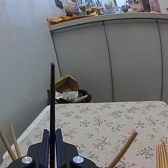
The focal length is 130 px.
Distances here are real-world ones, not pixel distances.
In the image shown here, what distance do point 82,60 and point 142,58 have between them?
17.85 inches

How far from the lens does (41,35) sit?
83.9 centimetres

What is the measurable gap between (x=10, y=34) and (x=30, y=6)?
32.2 centimetres

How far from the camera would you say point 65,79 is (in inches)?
36.32

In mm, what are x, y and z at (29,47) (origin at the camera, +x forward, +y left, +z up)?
(708, 301, 218)

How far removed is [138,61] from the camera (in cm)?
91.6

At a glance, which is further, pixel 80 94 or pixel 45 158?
pixel 80 94

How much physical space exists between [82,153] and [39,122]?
24.8 cm

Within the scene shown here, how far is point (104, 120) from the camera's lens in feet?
1.58

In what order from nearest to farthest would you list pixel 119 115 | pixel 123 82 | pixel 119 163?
pixel 119 163
pixel 119 115
pixel 123 82

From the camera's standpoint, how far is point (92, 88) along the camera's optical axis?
1047 mm

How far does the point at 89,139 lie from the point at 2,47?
1.708ft

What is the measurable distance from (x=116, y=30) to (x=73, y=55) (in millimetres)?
372

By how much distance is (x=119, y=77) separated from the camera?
0.98 m

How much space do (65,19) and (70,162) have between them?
102.0 cm

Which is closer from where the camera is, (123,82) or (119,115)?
(119,115)

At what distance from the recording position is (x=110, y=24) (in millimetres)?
880

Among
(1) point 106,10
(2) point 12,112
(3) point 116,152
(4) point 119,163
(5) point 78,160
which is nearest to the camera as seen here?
(5) point 78,160

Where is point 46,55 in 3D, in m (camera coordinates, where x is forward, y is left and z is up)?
(0.891, 0.253, 0.205)

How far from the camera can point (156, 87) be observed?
933 mm

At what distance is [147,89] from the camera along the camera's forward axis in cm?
95.4

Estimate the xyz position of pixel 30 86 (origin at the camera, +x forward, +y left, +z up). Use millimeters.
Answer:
(689, 291, -9)

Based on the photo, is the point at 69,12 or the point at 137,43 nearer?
the point at 137,43
